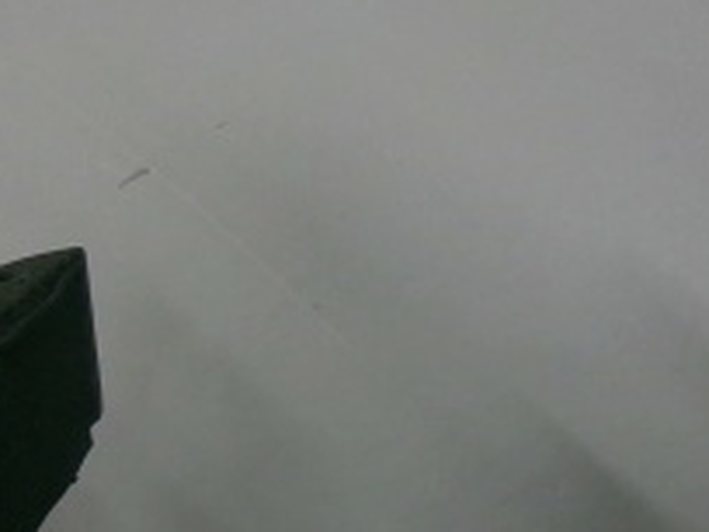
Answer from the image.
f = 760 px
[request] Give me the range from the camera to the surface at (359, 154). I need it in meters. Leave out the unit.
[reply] 0.145
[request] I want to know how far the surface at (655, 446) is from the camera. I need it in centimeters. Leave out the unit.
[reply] 12.2
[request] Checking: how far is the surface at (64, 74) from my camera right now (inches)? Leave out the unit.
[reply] 5.9
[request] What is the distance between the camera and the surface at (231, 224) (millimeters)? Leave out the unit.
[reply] 136
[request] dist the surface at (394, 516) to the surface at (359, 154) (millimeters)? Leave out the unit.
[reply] 67
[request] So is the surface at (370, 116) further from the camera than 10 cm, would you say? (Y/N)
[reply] Y
